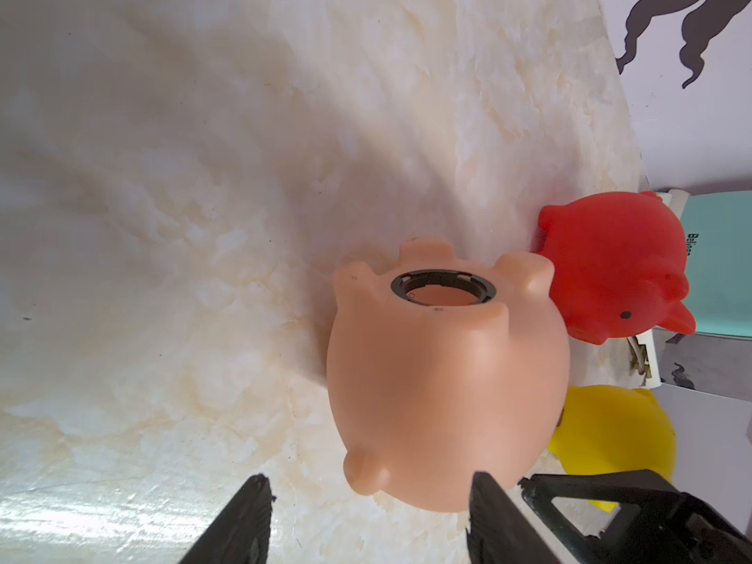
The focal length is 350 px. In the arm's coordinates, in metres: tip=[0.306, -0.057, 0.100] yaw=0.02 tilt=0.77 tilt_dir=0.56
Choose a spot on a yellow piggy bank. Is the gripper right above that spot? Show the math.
Yellow piggy bank: pixel (616, 430)
Where the gripper would land: (244, 397)
Gap right in the image: about 0.342 m
Gap up in the image: about -0.099 m
Image right, in the arm's axes = (cos(yaw), sin(yaw)) = (cos(0.02), sin(0.02)) = (1.000, 0.020)
Image up, in the arm's axes = (-sin(yaw), cos(yaw)) = (-0.020, 1.000)
Move = gap right * image right + gap up * image up = 0.342 * (1.000, 0.020) + (-0.099) * (-0.020, 1.000) = (0.344, -0.092) m
Target = tip + move = (0.306, -0.057) + (0.344, -0.092) = (0.650, -0.149) m
Length of the move = sqrt(0.344^2 + (-0.092)^2) = 0.356 m
Lined up (within 0.02 m)? 0.356 >= 0.02, so no
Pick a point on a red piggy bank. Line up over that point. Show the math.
Red piggy bank: pixel (616, 268)
Where the gripper would land: (244, 397)
Gap right in the image: about 0.250 m
Gap up in the image: about 0.052 m
Image right, in the arm's axes = (cos(yaw), sin(yaw)) = (cos(0.02), sin(0.02)) = (1.000, 0.020)
Image up, in the arm's axes = (-sin(yaw), cos(yaw)) = (-0.020, 1.000)
Move = gap right * image right + gap up * image up = 0.250 * (1.000, 0.020) + 0.052 * (-0.020, 1.000) = (0.249, 0.057) m
Target = tip + move = (0.306, -0.057) + (0.249, 0.057) = (0.555, 0.000) m
Length of the move = sqrt(0.249^2 + 0.057^2) = 0.255 m
Lined up already (within 0.02 m)? 0.255 >= 0.02, so no
